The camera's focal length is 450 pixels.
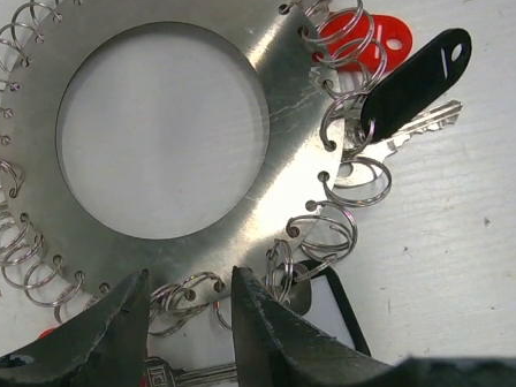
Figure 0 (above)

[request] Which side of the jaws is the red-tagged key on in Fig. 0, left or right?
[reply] right
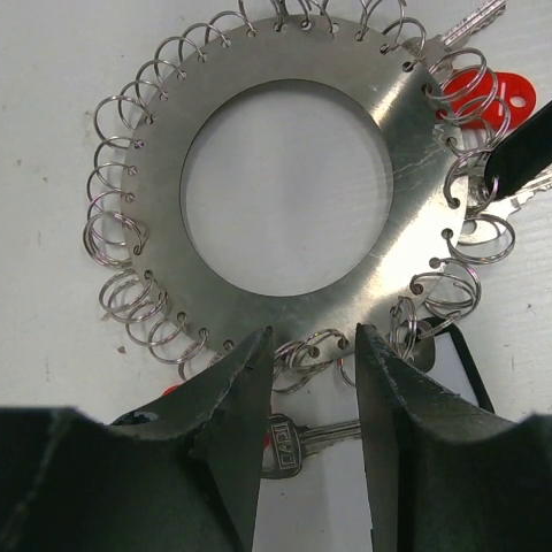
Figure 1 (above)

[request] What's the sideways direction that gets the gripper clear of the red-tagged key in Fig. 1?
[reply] left
